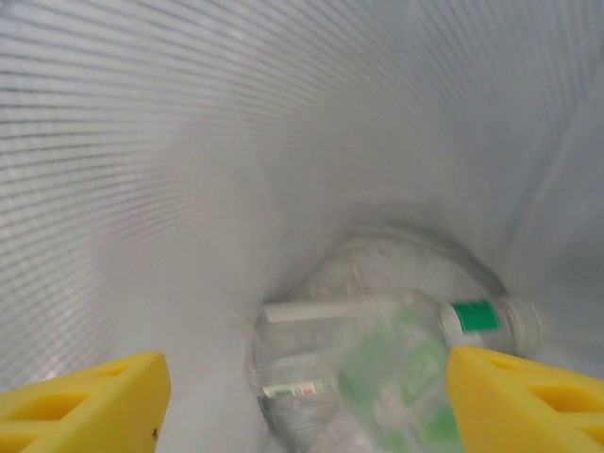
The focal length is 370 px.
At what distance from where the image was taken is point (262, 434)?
29.8 centimetres

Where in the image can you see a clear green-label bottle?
(396, 369)

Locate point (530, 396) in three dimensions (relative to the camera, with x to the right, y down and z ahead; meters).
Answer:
(0.040, 0.030, 0.065)

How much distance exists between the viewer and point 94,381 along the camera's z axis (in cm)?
7.3

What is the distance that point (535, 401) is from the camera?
0.208 feet

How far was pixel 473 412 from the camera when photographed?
3.17 inches

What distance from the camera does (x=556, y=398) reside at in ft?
0.23

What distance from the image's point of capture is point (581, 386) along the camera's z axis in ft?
0.23

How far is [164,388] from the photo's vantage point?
9.2 centimetres

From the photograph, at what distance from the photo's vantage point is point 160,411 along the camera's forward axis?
0.09 m
